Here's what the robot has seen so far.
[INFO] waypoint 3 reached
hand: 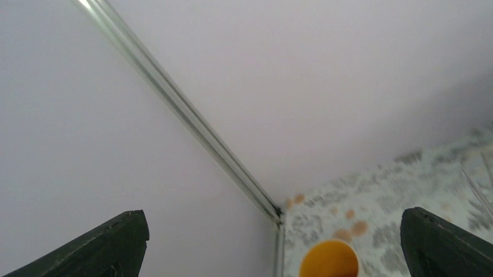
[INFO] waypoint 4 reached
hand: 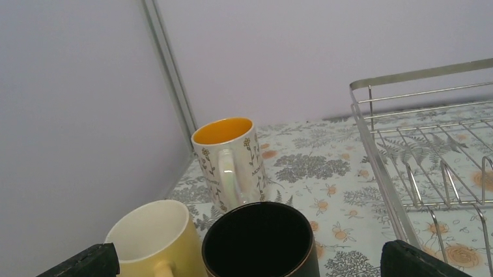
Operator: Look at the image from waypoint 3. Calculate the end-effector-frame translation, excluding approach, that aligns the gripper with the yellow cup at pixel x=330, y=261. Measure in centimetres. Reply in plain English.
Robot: The offset is 8.8 centimetres to the right and 27.4 centimetres down.
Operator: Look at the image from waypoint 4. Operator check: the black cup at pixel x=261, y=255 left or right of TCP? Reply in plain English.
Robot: For the black cup at pixel x=261, y=255, it's right.
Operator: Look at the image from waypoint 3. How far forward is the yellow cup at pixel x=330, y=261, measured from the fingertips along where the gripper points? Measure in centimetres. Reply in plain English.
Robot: Approximately 20.3 centimetres.
